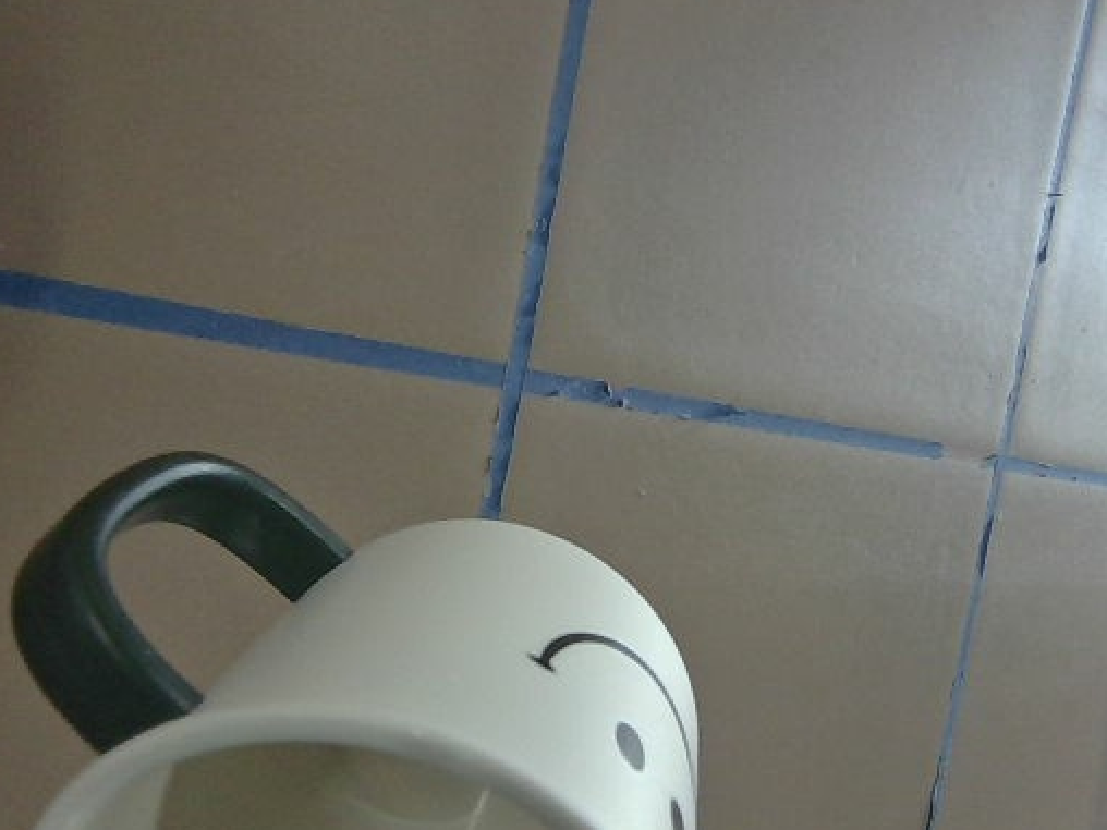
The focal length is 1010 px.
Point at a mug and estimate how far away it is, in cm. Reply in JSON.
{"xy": [454, 757], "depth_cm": 11.3}
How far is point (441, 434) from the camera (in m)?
0.379
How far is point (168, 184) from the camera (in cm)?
30.4
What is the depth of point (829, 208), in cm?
50.3
